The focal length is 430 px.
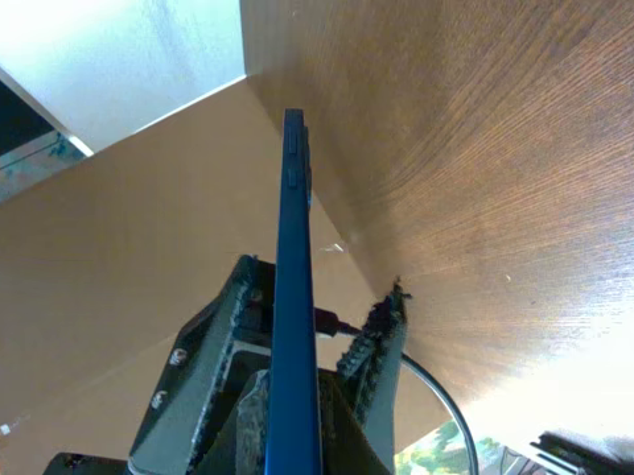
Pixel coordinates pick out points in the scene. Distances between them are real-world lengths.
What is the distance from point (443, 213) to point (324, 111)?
25.4cm

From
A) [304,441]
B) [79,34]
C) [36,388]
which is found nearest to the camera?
[304,441]

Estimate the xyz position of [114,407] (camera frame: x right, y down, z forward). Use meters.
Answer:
(-0.388, 0.324, 0.802)

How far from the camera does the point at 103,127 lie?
0.831 metres

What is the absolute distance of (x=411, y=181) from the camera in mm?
481

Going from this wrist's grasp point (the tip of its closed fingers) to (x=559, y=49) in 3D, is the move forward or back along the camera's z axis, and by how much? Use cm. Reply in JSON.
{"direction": "forward", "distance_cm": 14.6}

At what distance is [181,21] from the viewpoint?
0.672m

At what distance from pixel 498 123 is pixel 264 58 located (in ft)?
1.708

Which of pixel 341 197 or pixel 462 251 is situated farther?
pixel 341 197

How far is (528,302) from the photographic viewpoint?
1.290ft

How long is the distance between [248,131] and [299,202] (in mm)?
830

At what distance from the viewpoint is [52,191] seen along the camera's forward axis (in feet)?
2.820

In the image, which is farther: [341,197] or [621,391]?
[341,197]

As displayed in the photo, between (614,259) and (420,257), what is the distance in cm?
29.3

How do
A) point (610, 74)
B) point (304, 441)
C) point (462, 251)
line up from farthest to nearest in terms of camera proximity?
point (462, 251), point (610, 74), point (304, 441)

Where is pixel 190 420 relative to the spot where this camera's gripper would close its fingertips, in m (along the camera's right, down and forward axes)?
(-0.039, 0.028, 0.049)

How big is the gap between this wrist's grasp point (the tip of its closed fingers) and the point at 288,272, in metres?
0.027

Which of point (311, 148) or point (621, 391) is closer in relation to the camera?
point (621, 391)

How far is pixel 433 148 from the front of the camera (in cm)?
40.5

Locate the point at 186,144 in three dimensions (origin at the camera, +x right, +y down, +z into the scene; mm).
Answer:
(-277, -198, 899)

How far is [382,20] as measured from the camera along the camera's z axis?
0.373 meters

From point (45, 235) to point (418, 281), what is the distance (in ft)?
2.407

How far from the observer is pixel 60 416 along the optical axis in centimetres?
79.3

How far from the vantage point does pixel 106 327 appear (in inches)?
32.48

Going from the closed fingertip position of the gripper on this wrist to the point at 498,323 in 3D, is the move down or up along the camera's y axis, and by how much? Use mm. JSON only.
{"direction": "down", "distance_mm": 58}

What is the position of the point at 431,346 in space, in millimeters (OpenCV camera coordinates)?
(188, 180, 714)
